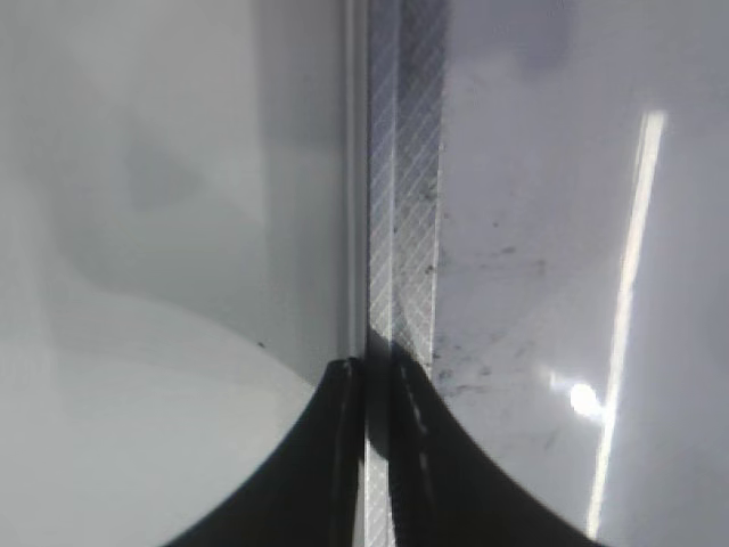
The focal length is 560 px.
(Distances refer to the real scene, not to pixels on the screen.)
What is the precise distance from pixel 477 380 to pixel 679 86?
84 millimetres

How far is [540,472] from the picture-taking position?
156 millimetres

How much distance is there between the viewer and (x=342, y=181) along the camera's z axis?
0.408ft

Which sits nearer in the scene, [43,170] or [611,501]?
[43,170]

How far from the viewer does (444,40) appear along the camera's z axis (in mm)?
113

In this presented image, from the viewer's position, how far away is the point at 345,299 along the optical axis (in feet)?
0.442

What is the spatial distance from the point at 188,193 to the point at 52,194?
0.025 meters

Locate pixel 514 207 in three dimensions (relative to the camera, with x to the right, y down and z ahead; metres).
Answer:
(0.035, -0.011, 0.130)

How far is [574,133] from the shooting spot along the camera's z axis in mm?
128

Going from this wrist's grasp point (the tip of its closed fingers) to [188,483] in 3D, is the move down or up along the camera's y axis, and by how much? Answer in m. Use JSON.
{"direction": "down", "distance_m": 0.021}

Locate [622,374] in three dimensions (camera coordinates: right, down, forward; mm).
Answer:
(69, 32, 152)

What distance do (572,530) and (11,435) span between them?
0.379ft

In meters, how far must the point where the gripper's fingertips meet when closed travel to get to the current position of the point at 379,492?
0.022

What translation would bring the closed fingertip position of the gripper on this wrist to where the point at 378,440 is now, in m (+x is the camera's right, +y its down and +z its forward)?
(0.000, 0.006, 0.005)

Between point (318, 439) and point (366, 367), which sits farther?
point (366, 367)

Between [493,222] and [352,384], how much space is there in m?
0.052

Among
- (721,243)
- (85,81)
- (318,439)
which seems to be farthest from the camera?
(721,243)

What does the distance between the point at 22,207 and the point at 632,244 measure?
0.137 m

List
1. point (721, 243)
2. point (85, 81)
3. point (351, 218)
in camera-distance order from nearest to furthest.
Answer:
point (85, 81) < point (351, 218) < point (721, 243)

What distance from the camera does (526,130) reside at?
0.125 metres

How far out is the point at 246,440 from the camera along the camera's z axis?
5.49 inches

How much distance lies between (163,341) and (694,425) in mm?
152

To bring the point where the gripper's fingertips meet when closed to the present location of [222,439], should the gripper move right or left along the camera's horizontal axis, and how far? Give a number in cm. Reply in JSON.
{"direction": "left", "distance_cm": 3.7}

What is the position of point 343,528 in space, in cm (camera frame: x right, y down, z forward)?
(-0.2, 3.1, 6.3)

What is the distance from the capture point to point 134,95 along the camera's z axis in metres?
0.109

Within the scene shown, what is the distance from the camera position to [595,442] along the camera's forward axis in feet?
0.514

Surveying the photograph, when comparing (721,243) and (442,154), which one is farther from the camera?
(721,243)
